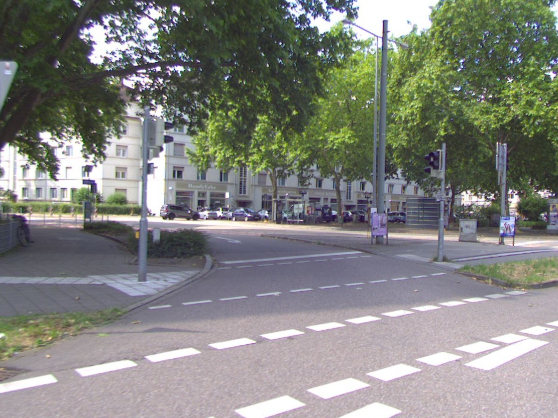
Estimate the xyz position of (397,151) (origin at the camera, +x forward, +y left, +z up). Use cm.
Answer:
(4275, -1032, 484)

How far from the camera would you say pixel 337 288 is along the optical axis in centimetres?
948

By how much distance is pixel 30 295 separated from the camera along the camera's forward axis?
326 inches

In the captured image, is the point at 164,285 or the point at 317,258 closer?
the point at 164,285

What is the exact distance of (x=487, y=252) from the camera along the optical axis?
16.9 meters

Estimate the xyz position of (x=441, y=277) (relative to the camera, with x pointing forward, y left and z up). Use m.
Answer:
(11.26, -3.75, -1.51)

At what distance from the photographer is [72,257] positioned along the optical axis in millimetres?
15320

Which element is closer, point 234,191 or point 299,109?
point 299,109

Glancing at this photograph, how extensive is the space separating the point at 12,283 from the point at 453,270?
9.83 m

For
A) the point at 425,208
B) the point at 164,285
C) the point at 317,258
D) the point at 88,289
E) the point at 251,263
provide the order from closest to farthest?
the point at 88,289 < the point at 164,285 < the point at 251,263 < the point at 317,258 < the point at 425,208

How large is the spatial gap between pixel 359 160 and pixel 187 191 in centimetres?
2830

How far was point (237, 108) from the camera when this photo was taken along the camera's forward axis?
900 inches

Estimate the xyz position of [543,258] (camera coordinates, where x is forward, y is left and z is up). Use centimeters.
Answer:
(1461, -800, -145)

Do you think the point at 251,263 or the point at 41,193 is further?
the point at 41,193

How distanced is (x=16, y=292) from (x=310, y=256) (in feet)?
30.5

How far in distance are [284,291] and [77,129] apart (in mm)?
19201

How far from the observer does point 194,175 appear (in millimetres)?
69039

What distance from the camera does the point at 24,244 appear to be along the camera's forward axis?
19.2 metres

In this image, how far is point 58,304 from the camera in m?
7.68

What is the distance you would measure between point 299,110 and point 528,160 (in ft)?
113

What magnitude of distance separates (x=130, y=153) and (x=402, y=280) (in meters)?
67.5

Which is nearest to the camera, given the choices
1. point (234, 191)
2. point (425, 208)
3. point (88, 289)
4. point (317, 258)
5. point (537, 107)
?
point (88, 289)

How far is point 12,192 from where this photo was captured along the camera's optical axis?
80.4m
